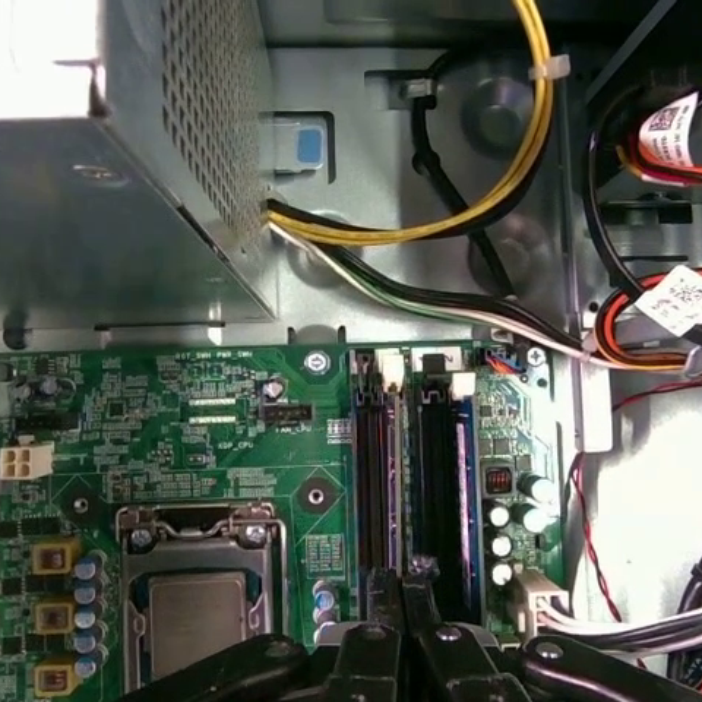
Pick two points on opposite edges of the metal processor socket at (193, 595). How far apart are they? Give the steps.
Real size ≈ 5.1 cm
Endpoints: (121, 599), (287, 590)
Size in the image = √((287 - 121)² + (599 - 590)²) = 166 px
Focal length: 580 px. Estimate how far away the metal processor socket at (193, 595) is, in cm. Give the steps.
Depth = focal length × real size / size in the image = 580 × 5.1 / 166 = 17.8 cm
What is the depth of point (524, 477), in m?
0.188
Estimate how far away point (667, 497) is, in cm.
20.8
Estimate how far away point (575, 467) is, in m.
0.202
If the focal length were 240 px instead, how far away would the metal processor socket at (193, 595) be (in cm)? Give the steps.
Depth = focal length × real size / size in the image = 240 × 5.1 / 166 = 7.4 cm
